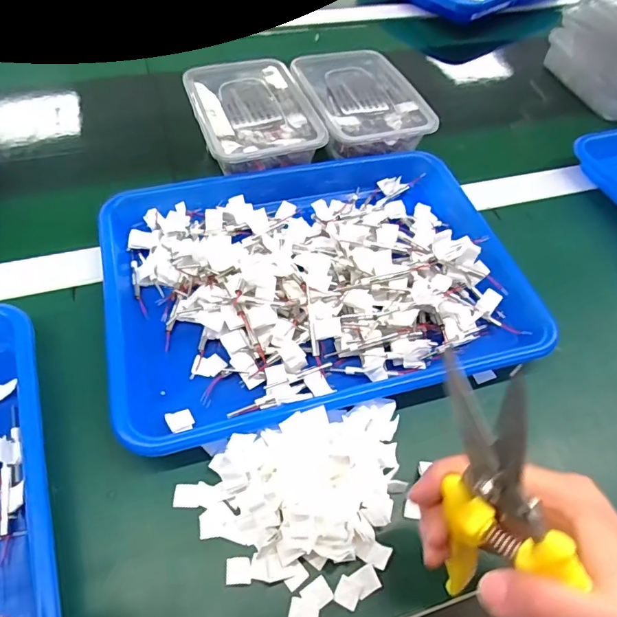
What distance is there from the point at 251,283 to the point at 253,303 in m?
0.015

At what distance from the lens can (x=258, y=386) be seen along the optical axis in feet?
1.140

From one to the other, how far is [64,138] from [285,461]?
0.456 m

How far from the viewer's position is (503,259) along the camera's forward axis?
41.2 centimetres

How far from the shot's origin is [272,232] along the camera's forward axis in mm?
404

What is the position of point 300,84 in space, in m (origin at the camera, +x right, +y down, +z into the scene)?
(-0.009, -0.241, 0.516)

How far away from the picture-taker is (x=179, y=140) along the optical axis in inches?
20.88

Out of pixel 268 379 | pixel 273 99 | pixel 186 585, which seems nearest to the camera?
pixel 186 585

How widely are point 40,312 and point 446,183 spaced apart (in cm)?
38.4

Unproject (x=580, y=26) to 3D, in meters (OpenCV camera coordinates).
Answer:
(0.361, -0.374, 0.633)

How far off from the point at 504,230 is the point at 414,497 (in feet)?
1.090

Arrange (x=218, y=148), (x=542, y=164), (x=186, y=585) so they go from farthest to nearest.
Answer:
(x=542, y=164), (x=218, y=148), (x=186, y=585)

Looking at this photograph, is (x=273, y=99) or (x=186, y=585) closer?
(x=186, y=585)

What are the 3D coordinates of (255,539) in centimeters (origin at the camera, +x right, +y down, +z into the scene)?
(-3.3, 14.2, 29.3)

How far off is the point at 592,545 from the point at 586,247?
0.337 m

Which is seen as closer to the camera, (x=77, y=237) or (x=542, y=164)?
(x=77, y=237)

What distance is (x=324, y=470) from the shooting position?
0.300m

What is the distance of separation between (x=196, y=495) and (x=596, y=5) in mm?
740

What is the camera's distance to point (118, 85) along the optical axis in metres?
0.586

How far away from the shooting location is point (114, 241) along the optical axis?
0.402 metres

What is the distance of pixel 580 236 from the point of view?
46.7 cm

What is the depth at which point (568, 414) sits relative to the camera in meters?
0.356

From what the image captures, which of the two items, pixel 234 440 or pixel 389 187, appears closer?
pixel 234 440
